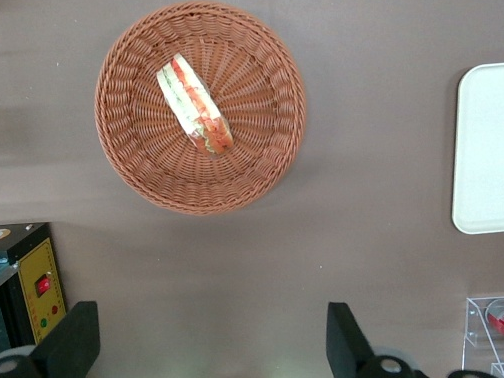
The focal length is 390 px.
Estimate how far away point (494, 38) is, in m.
0.56
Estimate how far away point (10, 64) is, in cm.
58.1
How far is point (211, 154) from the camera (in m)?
0.60
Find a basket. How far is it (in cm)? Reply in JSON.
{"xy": [138, 159], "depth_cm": 58.9}
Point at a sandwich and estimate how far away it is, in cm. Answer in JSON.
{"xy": [193, 104], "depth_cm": 48.5}
